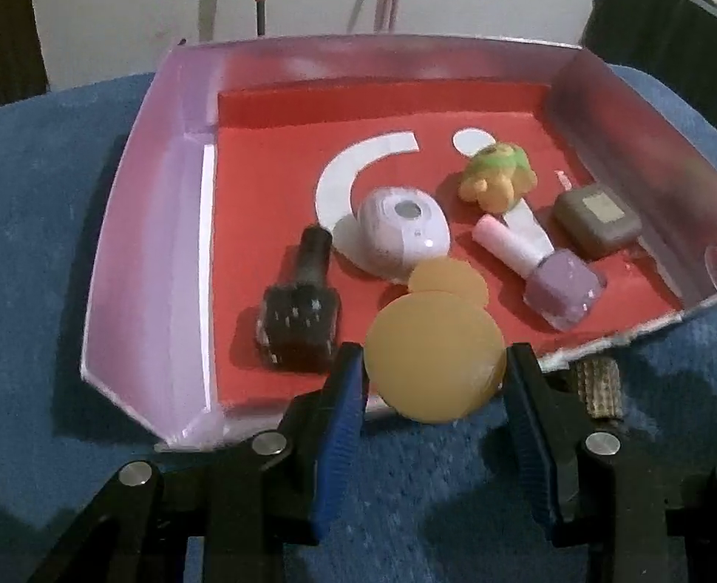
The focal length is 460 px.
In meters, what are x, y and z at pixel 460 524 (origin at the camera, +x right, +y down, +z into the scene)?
(0.036, 0.093, 0.160)

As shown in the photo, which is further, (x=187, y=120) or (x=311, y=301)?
(x=187, y=120)

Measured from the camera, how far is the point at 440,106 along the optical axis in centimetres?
31.3

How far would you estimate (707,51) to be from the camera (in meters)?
0.842

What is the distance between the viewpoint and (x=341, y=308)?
200 millimetres

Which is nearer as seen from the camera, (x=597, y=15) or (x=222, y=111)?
(x=222, y=111)

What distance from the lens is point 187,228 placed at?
0.243 metres

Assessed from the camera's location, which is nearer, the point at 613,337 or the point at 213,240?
the point at 613,337

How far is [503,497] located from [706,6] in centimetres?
147.9

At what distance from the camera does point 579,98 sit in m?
0.309

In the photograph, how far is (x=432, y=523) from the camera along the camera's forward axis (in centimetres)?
16.1

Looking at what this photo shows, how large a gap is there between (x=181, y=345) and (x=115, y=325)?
0.057 m

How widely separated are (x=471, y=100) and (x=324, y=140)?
0.117 meters

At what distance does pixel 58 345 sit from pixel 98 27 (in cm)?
126.1

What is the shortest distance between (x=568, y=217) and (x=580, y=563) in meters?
0.191

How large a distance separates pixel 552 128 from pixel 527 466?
1.021 feet

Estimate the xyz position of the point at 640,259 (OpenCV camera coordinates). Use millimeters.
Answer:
(174, -17, 244)

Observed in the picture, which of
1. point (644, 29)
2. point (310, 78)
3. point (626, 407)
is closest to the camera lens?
point (626, 407)

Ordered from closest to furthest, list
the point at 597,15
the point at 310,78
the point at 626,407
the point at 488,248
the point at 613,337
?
the point at 613,337
the point at 626,407
the point at 488,248
the point at 310,78
the point at 597,15

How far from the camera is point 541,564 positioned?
0.487 ft

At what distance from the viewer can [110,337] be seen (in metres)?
0.138

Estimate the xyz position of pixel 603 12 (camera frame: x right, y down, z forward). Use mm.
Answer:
(820, -954, 1186)

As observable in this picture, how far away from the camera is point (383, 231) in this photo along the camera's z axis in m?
0.218
